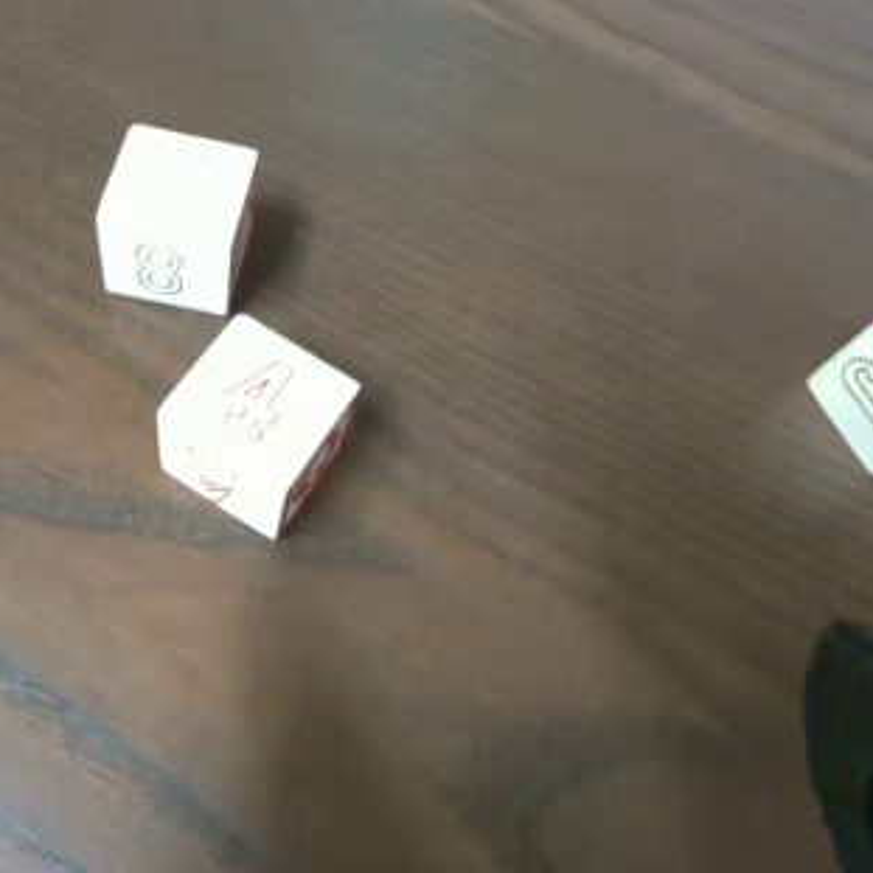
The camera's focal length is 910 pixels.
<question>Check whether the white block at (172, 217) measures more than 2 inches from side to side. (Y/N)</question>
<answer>N</answer>
